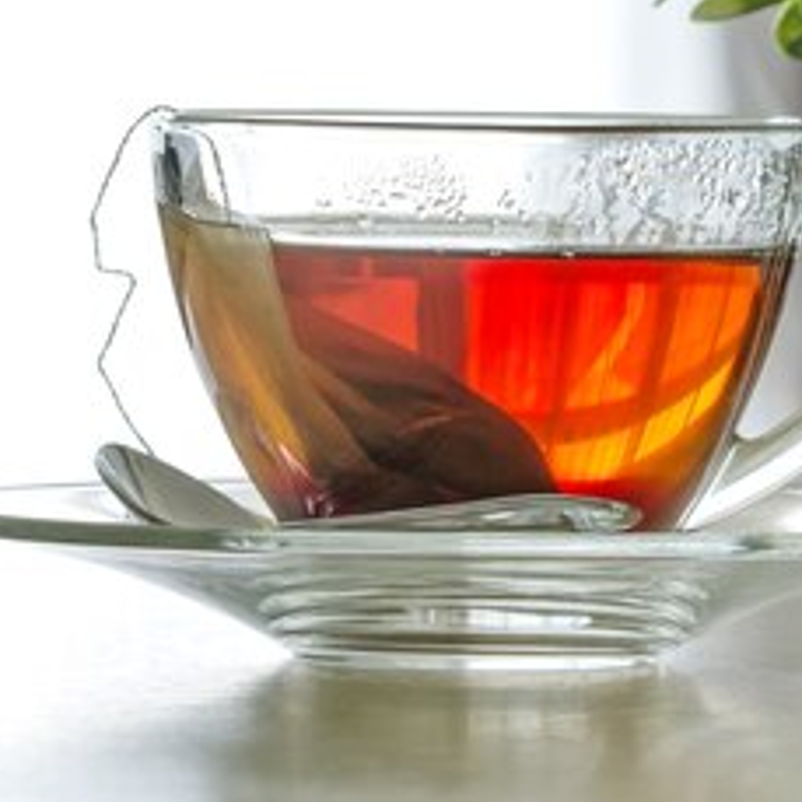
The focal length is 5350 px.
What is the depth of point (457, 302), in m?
0.693
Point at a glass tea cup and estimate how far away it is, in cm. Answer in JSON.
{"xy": [520, 302], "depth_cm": 69.5}
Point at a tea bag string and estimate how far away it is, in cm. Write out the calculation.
Pixel: (120, 271)
Edges: (131, 436), (138, 113)
Apparent span = sqrt((138 - 131)^2 + (436 - 113)^2) = 323 px
True span ≈ 4.4 cm
Distance = focal length * true span / apparent span = 5350 * 4.4 / 323 = 72.9 cm
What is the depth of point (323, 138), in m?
0.690
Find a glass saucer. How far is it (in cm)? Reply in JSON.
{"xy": [495, 569], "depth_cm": 67.7}
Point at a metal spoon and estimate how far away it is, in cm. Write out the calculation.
Pixel: (225, 513)
Edges: (99, 478), (639, 520)
Apparent span = sqrt((639 - 99)^2 + (520 - 478)^2) = 542 px
True span ≈ 7.3 cm
Distance = focal length * true span / apparent span = 5350 * 7.3 / 542 = 72.1 cm
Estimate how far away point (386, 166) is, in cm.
68.9
